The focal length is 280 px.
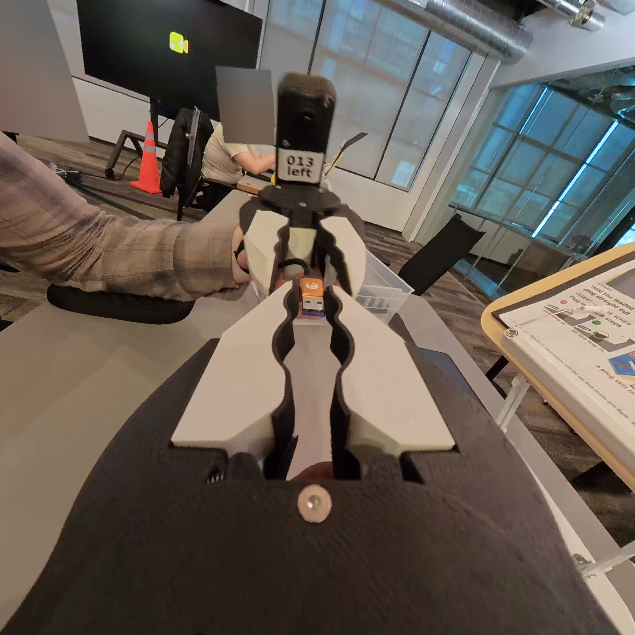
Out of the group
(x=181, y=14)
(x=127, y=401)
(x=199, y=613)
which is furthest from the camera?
(x=181, y=14)

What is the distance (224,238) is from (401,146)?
539.8cm

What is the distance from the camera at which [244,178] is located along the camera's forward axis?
191.4 centimetres

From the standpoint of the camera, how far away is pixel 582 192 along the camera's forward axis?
16.504ft

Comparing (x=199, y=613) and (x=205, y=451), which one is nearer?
(x=199, y=613)

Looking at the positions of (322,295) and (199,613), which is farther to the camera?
(322,295)

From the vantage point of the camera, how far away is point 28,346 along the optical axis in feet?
1.032

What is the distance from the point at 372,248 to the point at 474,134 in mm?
2561

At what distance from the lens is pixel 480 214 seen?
4.997 metres

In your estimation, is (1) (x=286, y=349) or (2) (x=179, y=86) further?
(2) (x=179, y=86)

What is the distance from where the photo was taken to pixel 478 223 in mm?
4995

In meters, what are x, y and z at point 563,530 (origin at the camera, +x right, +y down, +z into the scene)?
(0.288, 0.248, 0.330)

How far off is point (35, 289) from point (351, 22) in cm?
495.1

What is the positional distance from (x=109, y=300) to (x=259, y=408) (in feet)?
1.380

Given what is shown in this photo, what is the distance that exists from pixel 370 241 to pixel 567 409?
14.235ft

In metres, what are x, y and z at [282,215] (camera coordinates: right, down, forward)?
(-0.028, -0.081, 0.219)

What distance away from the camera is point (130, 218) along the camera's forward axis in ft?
1.227

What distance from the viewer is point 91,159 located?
3.500m

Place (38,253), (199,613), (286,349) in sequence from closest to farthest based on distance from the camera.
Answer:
(199,613) < (286,349) < (38,253)

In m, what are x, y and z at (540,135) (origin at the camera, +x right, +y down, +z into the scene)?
(3.667, -2.996, 4.559)

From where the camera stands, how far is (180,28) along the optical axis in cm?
263.2

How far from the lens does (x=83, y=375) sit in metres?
0.306

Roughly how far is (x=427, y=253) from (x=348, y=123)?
4104 millimetres
